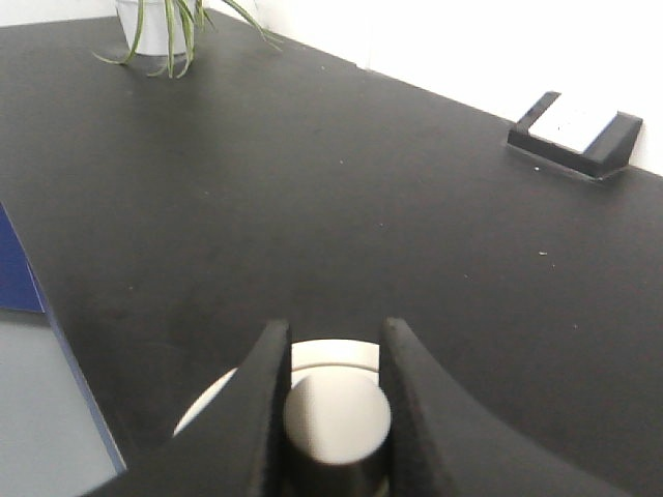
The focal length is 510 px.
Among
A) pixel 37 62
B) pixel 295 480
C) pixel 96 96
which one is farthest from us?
pixel 37 62

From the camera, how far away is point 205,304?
0.463m

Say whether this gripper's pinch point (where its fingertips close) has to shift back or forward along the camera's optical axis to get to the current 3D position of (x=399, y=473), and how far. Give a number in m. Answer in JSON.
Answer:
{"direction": "back", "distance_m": 0.021}

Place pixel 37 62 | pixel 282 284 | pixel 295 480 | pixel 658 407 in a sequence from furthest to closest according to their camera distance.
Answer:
1. pixel 37 62
2. pixel 282 284
3. pixel 658 407
4. pixel 295 480

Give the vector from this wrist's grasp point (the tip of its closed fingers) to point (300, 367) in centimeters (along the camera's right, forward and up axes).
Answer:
(-0.8, 1.5, -0.6)

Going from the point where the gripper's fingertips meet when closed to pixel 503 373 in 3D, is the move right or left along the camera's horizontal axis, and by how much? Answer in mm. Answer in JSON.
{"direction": "right", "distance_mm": 136}

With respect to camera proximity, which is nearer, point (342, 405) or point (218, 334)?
point (342, 405)

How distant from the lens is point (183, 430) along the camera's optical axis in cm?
7.5

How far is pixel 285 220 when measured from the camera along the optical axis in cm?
59.0

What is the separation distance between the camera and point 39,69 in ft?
3.325

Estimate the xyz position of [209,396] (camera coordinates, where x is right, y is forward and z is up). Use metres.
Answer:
(-0.081, 0.345, -0.111)

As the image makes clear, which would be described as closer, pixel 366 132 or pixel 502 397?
pixel 502 397

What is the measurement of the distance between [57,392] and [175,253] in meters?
0.977

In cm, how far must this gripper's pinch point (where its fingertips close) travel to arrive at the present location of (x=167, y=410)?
29.2

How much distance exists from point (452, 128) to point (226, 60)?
552 millimetres

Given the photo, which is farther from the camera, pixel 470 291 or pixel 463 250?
pixel 463 250

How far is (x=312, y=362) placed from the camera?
5.37 inches

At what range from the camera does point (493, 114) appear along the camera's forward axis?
0.903m

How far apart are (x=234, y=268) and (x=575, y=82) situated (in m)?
0.593

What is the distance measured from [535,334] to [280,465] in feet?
1.297

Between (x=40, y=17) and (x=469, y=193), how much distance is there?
1256mm

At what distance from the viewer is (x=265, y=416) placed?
84 millimetres

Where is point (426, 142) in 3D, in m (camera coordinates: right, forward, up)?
(0.146, 0.792, 0.137)

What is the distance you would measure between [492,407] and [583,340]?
122 millimetres

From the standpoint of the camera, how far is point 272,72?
3.506ft

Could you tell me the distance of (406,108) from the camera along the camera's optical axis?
3.015 ft

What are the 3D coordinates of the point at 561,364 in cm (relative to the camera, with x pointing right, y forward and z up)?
(18.6, 41.8, -10.9)
